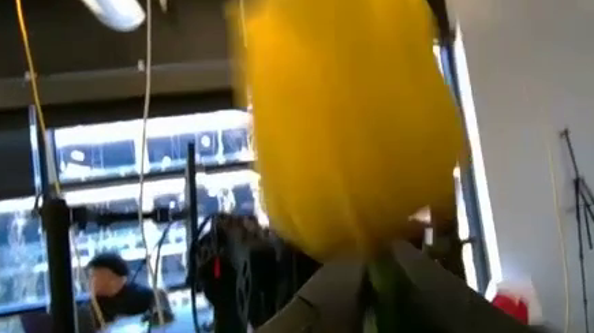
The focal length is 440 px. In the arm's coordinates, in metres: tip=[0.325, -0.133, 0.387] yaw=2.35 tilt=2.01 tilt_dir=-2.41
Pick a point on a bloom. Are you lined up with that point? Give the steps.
Bloom: pixel (348, 109)
Where the gripper would land if lowered straight down: (379, 258)
Error right in the picture ≈ -0.004 m
Error up in the picture ≈ -0.007 m (as if seen from straight overhead; perspective puts the point's pixel above the landing spot)
Picture right, in the arm's axes = (cos(yaw), sin(yaw)) = (cos(2.35), sin(2.35)) = (-0.703, 0.711)
Picture up, in the arm's axes = (-sin(yaw), cos(yaw)) = (-0.711, -0.703)
Move = error right * picture right + error up * picture up = -0.004 * (-0.703, 0.711) + (-0.007) * (-0.711, -0.703) = (0.008, 0.002) m
Goal = tip + move = (0.325, -0.133) + (0.008, 0.002) = (0.333, -0.131) m
Distance to move = sqrt(0.008^2 + 0.002^2) = 0.008 m
Lined up (within 0.02 m)? 0.008 < 0.02, so yes
